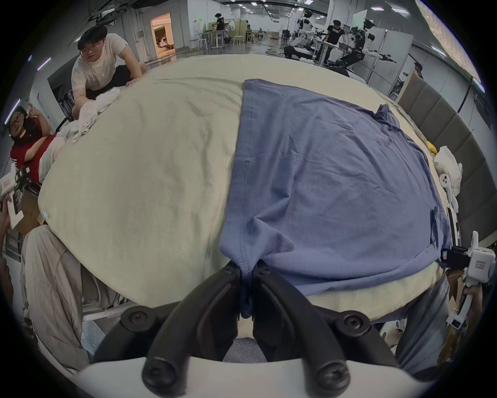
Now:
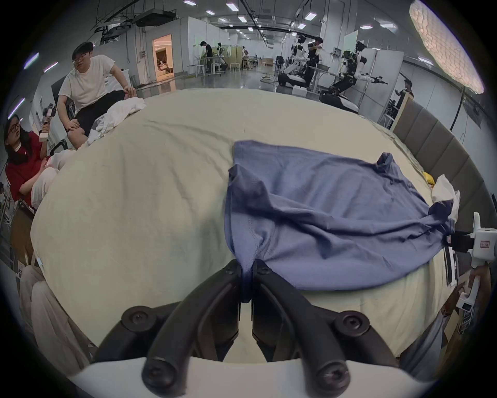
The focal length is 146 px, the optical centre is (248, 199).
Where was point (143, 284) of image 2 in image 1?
[153, 180]
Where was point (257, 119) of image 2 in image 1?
[263, 73]
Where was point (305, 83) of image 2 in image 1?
[312, 55]
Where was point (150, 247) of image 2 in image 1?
[166, 150]
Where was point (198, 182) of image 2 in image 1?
[212, 107]
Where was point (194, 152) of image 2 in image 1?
[207, 91]
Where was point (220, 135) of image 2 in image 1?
[230, 81]
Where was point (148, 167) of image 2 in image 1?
[164, 104]
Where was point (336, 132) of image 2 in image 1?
[338, 88]
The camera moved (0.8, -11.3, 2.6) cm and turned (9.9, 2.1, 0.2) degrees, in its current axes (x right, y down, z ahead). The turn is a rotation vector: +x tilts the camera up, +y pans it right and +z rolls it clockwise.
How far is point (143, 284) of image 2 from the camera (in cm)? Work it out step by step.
Match in image 1: (153, 180)
Lens distortion: too large to triangulate
Depth by eye ≈ 14.6 cm
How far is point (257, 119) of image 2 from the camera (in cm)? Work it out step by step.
Match in image 1: (263, 73)
Lens distortion: too large to triangulate
Depth by eye ≈ 44.4 cm
